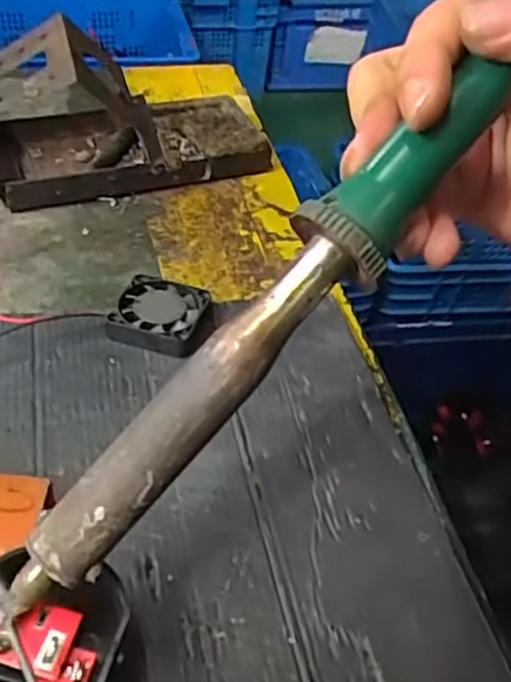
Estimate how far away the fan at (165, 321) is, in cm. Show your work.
Endpoints: (117, 305), (213, 329)
Real span ≈ 4.7 cm
Span in pixels = √((213 - 117)² + (329 - 305)²) = 99 px
Focal length ≈ 710 px
Distance = focal length × real span / span in pixels = 710 × 4.7 / 99 = 33.7 cm
